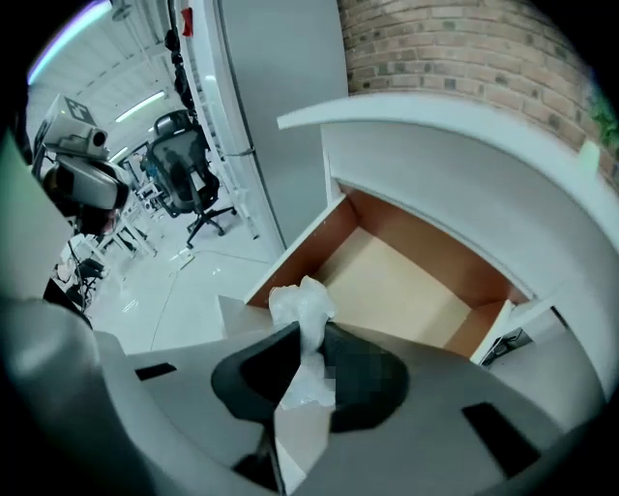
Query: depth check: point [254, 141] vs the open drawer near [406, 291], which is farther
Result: point [254, 141]
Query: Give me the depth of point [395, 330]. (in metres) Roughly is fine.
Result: 0.22 metres
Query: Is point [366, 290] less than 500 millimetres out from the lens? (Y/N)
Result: Y
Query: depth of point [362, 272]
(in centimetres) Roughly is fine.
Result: 29 centimetres
